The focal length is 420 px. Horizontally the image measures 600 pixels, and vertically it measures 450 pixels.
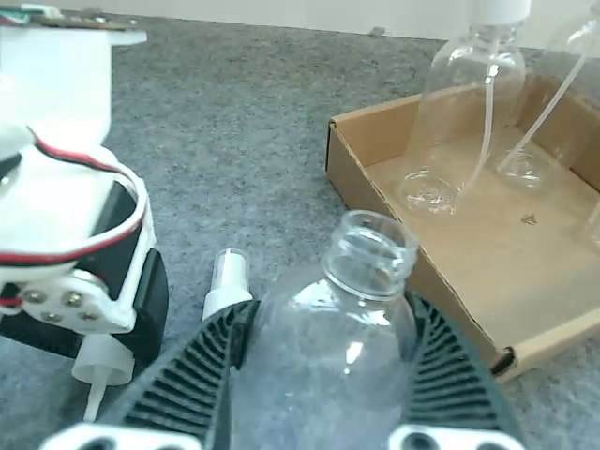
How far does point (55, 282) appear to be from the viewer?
0.11m

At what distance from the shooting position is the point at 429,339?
0.10 metres

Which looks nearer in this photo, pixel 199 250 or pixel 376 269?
pixel 376 269

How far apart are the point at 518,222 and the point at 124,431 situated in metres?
0.23

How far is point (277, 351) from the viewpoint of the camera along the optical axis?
3.95 inches

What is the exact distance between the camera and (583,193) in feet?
0.85

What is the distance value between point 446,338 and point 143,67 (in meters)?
0.33

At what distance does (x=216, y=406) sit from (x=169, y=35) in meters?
0.38

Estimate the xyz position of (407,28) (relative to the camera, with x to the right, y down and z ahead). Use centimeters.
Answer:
(8.6, -17.6, 38.0)

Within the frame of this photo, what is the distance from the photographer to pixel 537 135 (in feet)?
0.93

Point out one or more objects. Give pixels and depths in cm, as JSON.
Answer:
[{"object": "open bottle", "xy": [361, 309], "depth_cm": 9.9}]

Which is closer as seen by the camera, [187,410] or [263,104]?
[187,410]

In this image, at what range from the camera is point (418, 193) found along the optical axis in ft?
0.82

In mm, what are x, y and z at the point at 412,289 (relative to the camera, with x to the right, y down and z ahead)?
(48, 30, 199)

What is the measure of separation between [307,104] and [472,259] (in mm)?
166

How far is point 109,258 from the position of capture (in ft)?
0.39

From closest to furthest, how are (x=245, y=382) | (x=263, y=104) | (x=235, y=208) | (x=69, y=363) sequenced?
(x=245, y=382), (x=69, y=363), (x=235, y=208), (x=263, y=104)

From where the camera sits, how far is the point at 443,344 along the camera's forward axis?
100 millimetres
